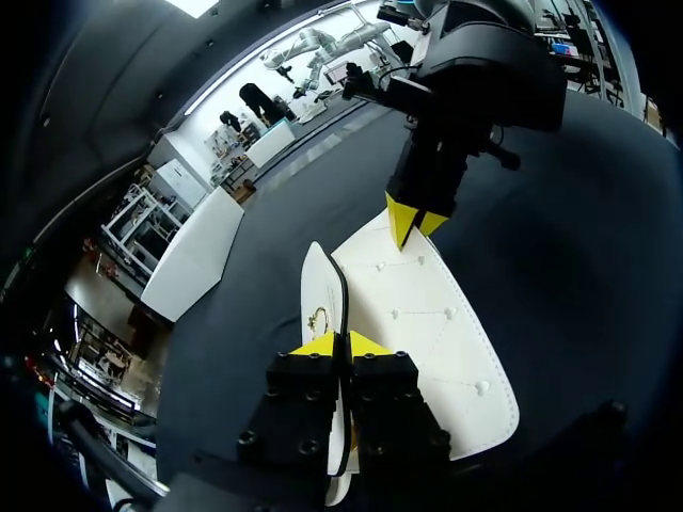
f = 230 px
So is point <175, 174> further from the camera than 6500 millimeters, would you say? No.
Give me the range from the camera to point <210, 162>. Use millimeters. Roughly 4637 millimeters.
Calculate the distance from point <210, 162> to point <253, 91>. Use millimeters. Roughly 2274 millimeters.
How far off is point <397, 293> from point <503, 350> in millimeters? Roughly 98 millimeters.
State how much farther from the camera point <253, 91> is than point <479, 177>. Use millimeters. Roughly 2984 millimeters.
